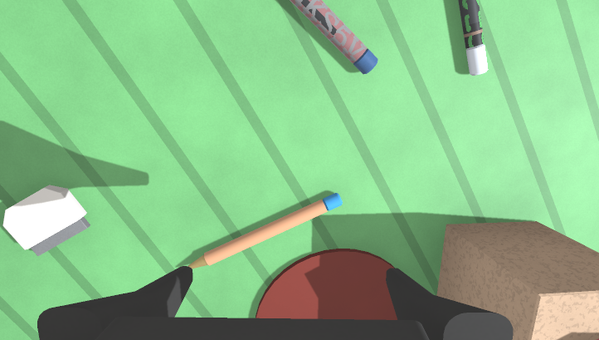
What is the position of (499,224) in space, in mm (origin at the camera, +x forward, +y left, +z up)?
(222, -124, -34)

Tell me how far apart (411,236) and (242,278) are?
10.6cm

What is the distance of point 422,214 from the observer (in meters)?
0.22

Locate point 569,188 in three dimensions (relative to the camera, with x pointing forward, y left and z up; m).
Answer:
(0.225, -0.169, -0.012)

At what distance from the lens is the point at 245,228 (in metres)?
0.21

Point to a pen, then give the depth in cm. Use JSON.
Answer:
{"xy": [268, 231], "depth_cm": 20.1}

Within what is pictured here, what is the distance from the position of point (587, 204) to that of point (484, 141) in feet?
0.29

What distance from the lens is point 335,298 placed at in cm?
22.0

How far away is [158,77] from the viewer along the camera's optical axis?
0.598ft

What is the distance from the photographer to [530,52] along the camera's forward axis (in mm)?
201

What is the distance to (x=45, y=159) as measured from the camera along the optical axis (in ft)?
0.61

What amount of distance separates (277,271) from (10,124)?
0.520ft

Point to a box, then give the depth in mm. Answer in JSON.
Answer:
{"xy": [544, 291], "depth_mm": 149}

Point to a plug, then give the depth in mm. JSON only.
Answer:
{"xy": [46, 219], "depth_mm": 184}

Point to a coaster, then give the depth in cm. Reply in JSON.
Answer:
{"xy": [330, 288], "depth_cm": 21.8}

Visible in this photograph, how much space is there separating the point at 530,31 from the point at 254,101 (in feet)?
0.51

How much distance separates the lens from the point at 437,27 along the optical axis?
19.2 cm

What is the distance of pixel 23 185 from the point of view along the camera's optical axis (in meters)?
0.19
